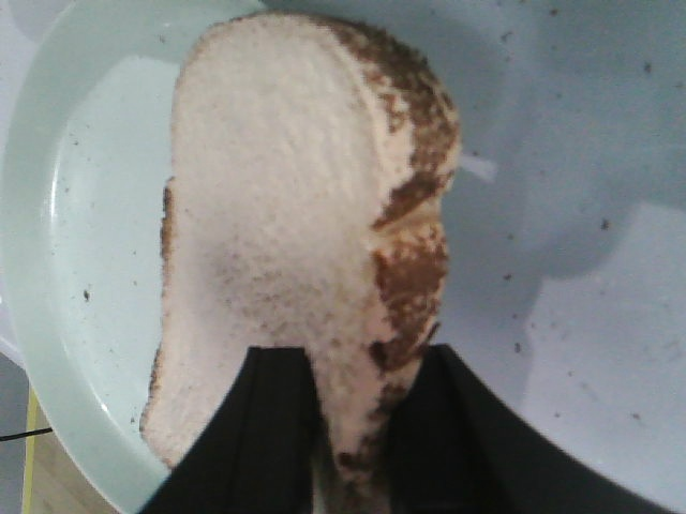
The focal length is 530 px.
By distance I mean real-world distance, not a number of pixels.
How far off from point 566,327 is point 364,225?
0.064 meters

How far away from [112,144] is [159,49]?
0.043 meters

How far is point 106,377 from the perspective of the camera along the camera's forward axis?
0.219 meters

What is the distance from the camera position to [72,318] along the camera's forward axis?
0.228m

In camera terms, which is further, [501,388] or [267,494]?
[501,388]

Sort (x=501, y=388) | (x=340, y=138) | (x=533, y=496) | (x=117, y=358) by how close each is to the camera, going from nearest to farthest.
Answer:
1. (x=533, y=496)
2. (x=340, y=138)
3. (x=501, y=388)
4. (x=117, y=358)

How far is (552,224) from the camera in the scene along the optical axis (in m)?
0.123

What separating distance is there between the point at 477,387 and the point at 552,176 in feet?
0.188

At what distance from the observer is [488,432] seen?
7.9 centimetres

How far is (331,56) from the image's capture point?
93 mm

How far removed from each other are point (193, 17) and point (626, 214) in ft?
0.438

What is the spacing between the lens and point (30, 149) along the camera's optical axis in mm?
213

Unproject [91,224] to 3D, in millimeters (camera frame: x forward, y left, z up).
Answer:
(214, 100, 8)

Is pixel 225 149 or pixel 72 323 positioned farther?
pixel 72 323

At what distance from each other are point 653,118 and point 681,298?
0.038 m

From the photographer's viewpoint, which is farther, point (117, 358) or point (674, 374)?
point (117, 358)

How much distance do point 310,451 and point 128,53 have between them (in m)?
0.155

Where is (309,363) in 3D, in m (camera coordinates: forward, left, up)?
(0.102, 0.006, -0.023)

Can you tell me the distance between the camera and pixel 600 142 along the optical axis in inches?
4.56

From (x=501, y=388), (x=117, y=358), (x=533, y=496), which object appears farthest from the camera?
(x=117, y=358)

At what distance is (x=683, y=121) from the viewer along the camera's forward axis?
0.107 meters

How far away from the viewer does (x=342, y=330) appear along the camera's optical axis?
0.307 feet

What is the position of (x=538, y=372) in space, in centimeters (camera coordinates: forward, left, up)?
(12.8, -4.8, -3.1)
